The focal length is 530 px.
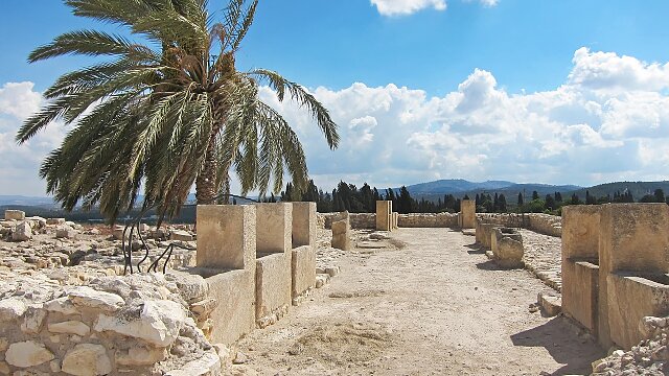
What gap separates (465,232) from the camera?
22500 millimetres

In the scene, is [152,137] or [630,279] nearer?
[630,279]

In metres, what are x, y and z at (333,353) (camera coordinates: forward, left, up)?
(5.86, 0.01, -1.82)

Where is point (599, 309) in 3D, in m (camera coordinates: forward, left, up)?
(5.95, -2.95, -1.36)

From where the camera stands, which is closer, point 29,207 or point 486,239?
point 486,239

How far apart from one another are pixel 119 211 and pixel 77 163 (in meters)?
1.72

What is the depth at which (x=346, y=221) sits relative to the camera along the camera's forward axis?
1633cm

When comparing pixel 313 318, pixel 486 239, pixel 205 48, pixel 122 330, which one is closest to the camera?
pixel 122 330

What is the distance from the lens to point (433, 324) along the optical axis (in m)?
7.23

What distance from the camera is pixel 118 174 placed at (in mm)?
9062

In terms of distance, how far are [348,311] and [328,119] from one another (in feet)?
16.6

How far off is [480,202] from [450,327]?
45.7 meters

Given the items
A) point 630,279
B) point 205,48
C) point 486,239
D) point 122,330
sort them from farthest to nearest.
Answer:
point 486,239 > point 205,48 > point 630,279 > point 122,330

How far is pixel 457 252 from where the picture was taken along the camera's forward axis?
52.4ft

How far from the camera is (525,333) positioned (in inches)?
268

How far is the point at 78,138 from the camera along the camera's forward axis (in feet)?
29.0

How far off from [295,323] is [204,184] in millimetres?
4396

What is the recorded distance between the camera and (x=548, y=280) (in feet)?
33.1

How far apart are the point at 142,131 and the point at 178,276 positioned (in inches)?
173

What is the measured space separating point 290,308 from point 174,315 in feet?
14.1

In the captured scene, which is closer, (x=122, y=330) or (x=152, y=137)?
(x=122, y=330)

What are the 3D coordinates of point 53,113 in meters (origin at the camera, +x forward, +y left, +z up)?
(9.89, 5.20, 1.39)

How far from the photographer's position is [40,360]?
3857mm
